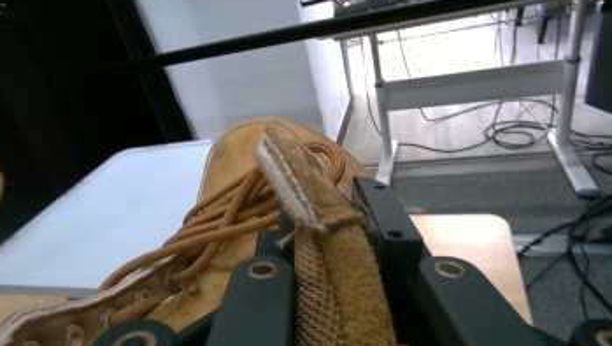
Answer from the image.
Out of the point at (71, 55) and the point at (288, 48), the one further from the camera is the point at (288, 48).
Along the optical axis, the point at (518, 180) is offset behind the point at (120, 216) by 4ft.
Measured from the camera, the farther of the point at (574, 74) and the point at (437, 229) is the point at (574, 74).
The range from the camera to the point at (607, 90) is 5ft.
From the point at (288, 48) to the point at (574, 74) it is 4ft.
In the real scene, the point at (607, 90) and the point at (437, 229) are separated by 5ft, point to point.
